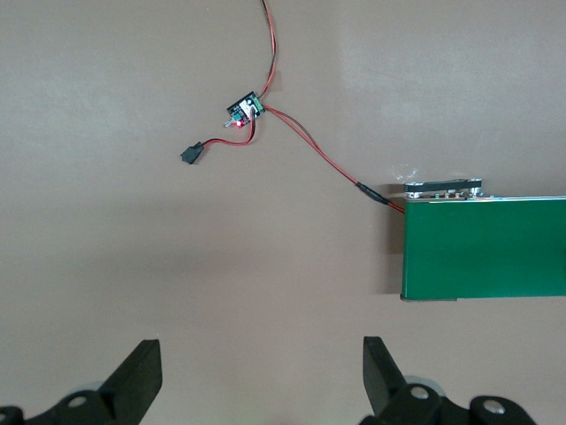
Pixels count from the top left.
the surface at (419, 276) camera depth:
0.508 m
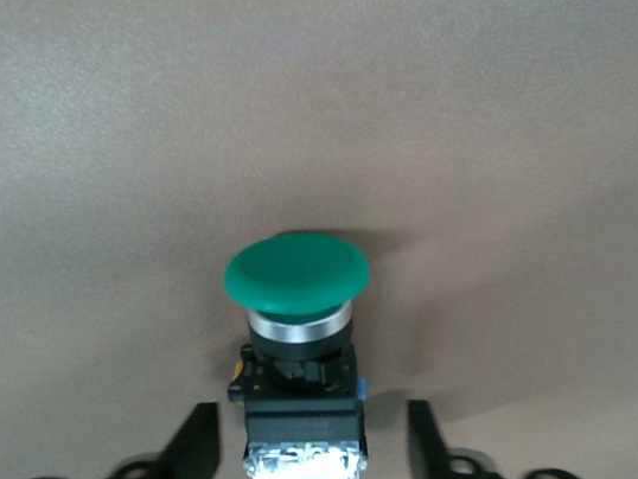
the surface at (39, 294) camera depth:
0.147 m
